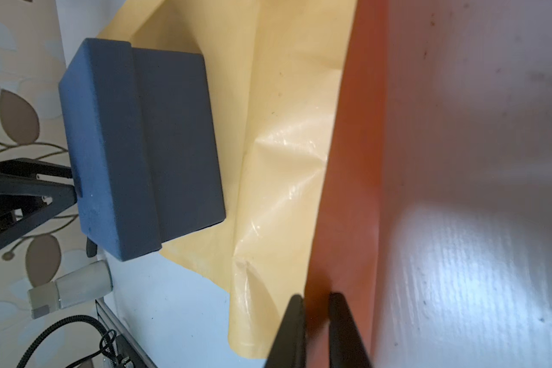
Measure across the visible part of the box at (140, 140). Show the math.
True span ≈ 12.8 cm
Opposite edges: (126, 42), (157, 250)
Span in the image = √((157 - 126)² + (250 - 42)²) = 210 px
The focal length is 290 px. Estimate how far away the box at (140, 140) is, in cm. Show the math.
Distance = focal length · true span / span in the image = 290 · 12.8 / 210 = 17.7 cm
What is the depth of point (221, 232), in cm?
23.2
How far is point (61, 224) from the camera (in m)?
0.65
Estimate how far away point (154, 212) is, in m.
0.19
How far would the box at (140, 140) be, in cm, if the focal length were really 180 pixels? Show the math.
Distance = focal length · true span / span in the image = 180 · 12.8 / 210 = 11.0 cm
